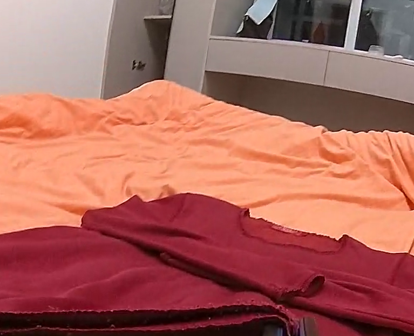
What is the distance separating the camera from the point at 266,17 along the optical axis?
7.417 ft

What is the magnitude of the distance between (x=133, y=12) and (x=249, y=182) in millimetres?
1893

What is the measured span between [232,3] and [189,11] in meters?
0.27

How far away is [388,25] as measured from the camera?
2522 mm

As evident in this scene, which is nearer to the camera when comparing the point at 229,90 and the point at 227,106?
the point at 227,106

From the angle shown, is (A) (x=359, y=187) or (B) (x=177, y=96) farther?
(B) (x=177, y=96)

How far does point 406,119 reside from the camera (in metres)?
1.84

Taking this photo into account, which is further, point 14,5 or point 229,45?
point 229,45

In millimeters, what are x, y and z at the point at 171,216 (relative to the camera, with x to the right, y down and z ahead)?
(-57, 76, 634)

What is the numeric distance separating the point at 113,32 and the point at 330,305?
7.429 ft

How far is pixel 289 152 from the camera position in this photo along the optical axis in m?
1.11

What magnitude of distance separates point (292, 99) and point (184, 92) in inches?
30.47

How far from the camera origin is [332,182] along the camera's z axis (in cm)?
95.0

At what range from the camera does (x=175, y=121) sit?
1.50 metres

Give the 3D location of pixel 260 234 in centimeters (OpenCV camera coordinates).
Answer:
(7.9, 9.8, 58.7)

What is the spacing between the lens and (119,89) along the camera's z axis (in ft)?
8.09

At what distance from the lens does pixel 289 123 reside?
4.284ft
